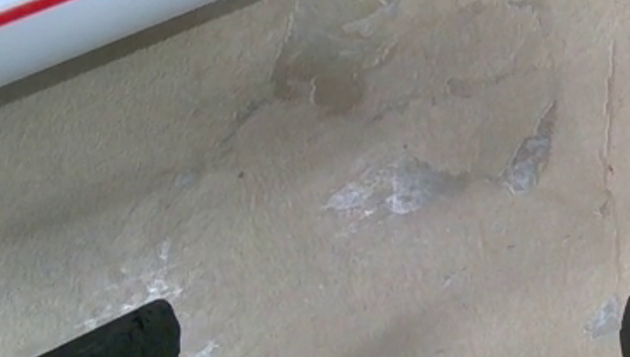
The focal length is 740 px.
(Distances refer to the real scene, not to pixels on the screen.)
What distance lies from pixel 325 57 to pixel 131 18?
0.173ft

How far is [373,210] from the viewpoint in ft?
0.672

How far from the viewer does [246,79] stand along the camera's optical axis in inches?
7.34

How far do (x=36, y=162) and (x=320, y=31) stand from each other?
0.072 meters

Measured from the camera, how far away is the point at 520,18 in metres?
0.200

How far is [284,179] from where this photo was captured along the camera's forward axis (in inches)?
7.72

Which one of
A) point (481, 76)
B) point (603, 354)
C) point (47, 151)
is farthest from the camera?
point (603, 354)

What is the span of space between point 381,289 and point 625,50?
103 millimetres

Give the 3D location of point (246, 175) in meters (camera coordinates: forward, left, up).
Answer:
(0.193, 0.016, 0.001)

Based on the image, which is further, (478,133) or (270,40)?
(478,133)

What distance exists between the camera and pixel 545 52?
0.205m

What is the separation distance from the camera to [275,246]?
20.1cm

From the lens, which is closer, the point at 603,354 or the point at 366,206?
the point at 366,206

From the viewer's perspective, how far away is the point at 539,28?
0.203 m

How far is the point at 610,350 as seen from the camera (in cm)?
24.4

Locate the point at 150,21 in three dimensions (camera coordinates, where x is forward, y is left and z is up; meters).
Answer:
(0.156, 0.032, 0.031)

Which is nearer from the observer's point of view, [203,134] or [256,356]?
[203,134]

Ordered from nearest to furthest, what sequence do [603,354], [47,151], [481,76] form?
[47,151] → [481,76] → [603,354]

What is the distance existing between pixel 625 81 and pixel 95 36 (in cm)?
15.0

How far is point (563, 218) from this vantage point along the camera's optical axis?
0.223 meters

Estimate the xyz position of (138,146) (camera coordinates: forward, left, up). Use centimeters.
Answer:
(18.5, 4.1, 0.7)

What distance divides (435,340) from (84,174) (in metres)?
0.110
